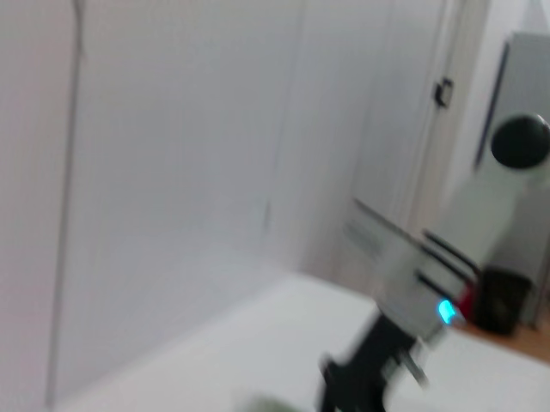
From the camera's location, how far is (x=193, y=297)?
654mm

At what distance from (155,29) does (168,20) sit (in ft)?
0.062

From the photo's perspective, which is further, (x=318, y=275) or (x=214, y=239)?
(x=318, y=275)

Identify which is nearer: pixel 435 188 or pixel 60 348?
pixel 60 348

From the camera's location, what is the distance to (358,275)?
1.181 m

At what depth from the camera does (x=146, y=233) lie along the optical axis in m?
0.552

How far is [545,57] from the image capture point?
1505 millimetres

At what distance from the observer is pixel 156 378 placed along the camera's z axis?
0.620 m

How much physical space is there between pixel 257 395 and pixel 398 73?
741 mm

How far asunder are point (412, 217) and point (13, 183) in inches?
43.03

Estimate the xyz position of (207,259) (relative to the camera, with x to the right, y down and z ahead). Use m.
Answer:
(-0.078, 0.066, 0.662)

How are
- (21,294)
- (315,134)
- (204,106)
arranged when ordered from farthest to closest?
(315,134) > (204,106) > (21,294)

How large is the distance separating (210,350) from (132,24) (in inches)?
17.07

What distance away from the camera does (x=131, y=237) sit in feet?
1.745

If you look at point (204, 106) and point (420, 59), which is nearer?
point (204, 106)

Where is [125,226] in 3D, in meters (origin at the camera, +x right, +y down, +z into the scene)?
(-0.143, 0.018, 0.521)

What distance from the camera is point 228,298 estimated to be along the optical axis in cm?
72.6

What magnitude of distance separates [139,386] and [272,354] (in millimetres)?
206

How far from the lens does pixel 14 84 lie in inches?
15.38

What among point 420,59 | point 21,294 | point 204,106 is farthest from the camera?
point 420,59

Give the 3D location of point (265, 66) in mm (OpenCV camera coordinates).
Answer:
(-4, -182, 674)

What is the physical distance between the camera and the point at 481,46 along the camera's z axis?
1.360 metres

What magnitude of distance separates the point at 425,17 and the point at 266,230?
67.2 cm
